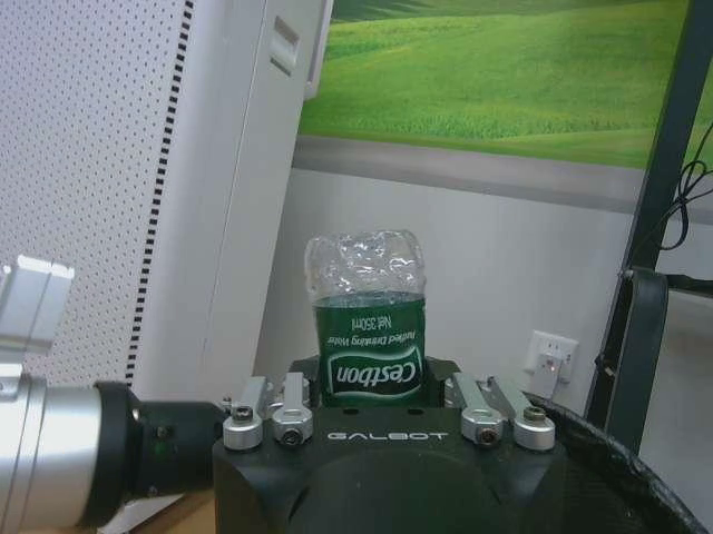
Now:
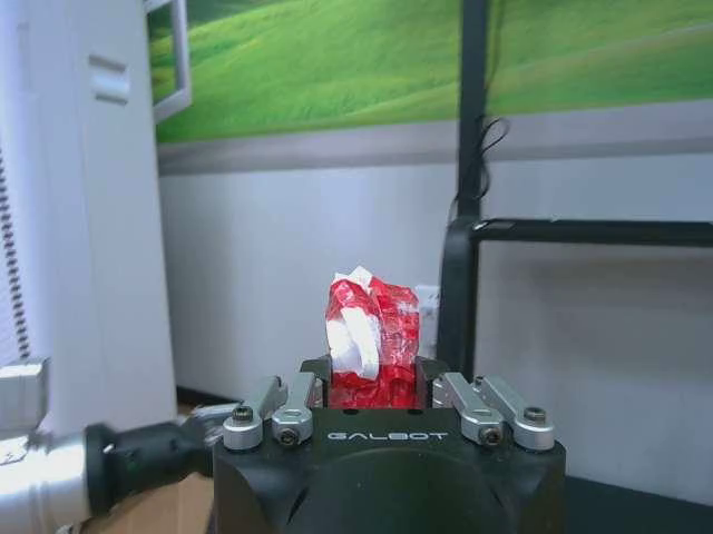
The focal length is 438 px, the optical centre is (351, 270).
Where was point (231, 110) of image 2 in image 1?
[359, 112]
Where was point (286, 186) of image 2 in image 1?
[405, 199]
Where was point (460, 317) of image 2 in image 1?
[650, 374]
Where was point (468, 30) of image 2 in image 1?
[684, 75]
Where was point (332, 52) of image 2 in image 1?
[490, 75]
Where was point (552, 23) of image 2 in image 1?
out of view
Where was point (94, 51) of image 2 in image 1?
[280, 13]
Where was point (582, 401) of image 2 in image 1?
out of view
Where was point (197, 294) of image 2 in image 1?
[271, 294]
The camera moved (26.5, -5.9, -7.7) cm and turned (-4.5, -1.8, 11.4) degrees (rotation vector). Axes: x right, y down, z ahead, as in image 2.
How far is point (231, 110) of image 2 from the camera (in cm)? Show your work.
In image 1: (359, 112)
Lens distortion: small
Without the rotation = (359, 112) rotated by (4.5, 1.8, -11.4) degrees = (337, 72)
Shift in x = 337 - 231 = 106 px
Pixels from centre = 337 - 351 = -14 px
Depth = (focal length * move right - pixels from centre * move ahead) / shift = (438 * 26.5 - (-14) * (-7.7)) / 106 = (11607 - 107.8) / 106 = 11499.2 / 106 = 108.5 cm
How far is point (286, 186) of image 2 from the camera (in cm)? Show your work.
In image 1: (405, 199)
Lens distortion: small
Without the rotation = (405, 199) rotated by (4.5, 1.8, -11.4) degrees = (401, 152)
Shift in x = 401 - 286 = 115 px
Pixels from centre = 401 - 351 = 50 px
Depth = (focal length * move right - pixels from centre * move ahead) / shift = (438 * 26.5 - 50 * (-7.7)) / 115 = (11607 - (-385)) / 115 = 11992 / 115 = 104.3 cm
